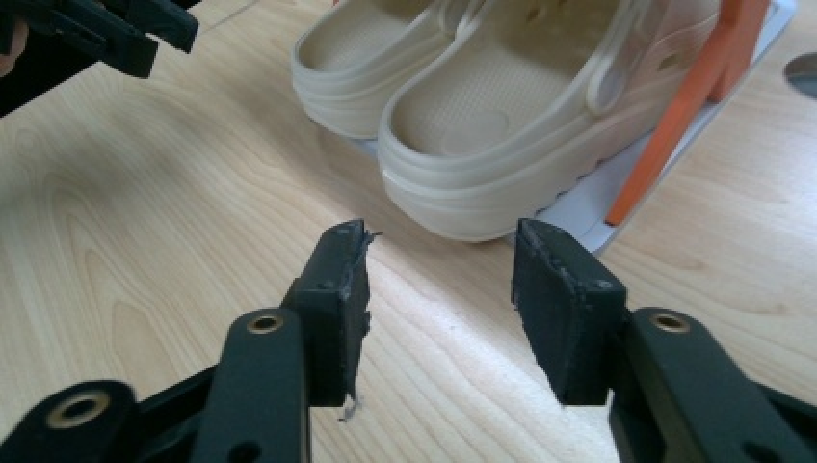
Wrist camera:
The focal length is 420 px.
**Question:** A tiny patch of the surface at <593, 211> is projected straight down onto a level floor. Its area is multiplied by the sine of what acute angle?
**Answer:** 88 deg

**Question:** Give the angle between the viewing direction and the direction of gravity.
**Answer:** 36 deg

